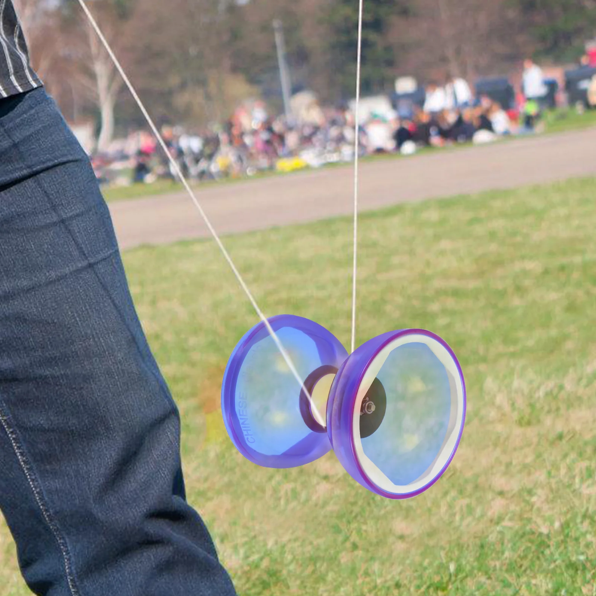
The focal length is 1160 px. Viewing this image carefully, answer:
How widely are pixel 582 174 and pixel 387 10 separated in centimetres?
6505

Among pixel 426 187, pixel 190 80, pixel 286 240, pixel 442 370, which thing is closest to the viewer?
pixel 442 370

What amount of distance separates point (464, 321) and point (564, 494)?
244cm

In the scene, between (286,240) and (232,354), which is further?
(286,240)

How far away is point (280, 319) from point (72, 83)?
218ft

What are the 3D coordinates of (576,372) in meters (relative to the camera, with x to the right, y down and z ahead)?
(1.01, 0.27, 4.21)

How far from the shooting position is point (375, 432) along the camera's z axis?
2.04 meters

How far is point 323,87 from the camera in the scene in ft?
254

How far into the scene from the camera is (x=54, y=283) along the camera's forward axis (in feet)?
5.46

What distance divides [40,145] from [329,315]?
4.34 metres

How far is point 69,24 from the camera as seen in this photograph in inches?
2362

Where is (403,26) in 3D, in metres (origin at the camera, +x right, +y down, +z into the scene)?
(6.57, -16.94, 72.19)

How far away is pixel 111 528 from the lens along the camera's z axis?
5.54 ft

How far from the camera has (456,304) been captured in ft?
19.3

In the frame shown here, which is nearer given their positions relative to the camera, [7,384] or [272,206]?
[7,384]

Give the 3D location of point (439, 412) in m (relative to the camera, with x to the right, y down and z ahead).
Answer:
(0.26, 0.21, 2.13)

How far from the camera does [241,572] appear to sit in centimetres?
288

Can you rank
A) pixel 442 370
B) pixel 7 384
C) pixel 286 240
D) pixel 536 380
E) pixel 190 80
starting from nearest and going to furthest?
pixel 7 384
pixel 442 370
pixel 536 380
pixel 286 240
pixel 190 80

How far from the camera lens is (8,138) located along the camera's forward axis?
5.38 ft

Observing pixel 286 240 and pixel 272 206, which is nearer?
pixel 286 240

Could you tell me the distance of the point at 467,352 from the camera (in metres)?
4.85

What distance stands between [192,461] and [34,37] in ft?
147

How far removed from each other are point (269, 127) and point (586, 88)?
9.98 m
